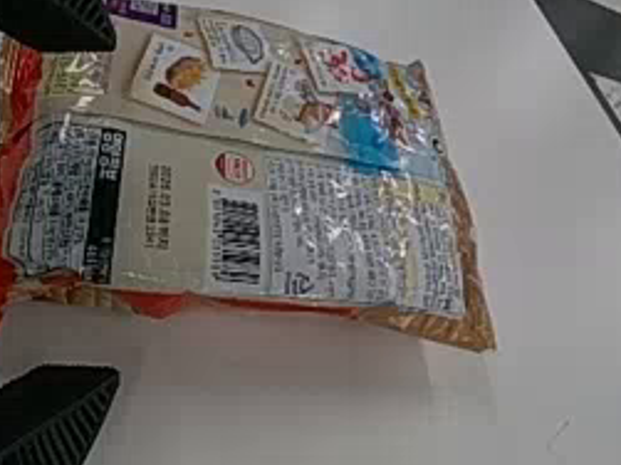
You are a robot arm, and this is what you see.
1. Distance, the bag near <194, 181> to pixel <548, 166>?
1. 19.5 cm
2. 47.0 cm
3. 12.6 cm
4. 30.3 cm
4
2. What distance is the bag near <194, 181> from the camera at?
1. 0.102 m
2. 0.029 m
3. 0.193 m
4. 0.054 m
3
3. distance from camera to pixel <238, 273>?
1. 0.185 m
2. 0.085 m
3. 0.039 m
1
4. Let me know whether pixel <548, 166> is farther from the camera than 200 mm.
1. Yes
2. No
1
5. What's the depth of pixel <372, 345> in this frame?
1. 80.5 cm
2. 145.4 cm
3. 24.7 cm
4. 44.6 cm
3
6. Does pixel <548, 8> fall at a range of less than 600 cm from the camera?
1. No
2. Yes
2
